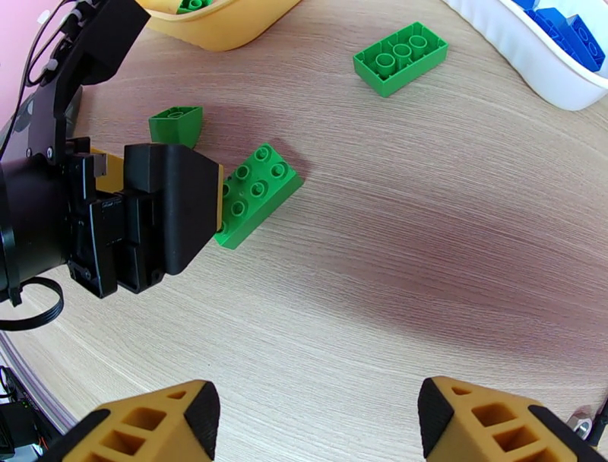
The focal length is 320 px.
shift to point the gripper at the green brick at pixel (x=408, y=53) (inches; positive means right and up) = [2.5, 4.5]
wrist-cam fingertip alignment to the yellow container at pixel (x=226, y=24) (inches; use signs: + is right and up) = [-2.7, 5.6]
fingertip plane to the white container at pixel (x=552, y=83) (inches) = 4.8
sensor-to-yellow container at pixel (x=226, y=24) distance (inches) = 7.6
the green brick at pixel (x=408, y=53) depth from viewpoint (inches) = 7.4
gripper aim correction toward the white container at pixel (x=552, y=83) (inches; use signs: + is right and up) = [6.4, 4.4]
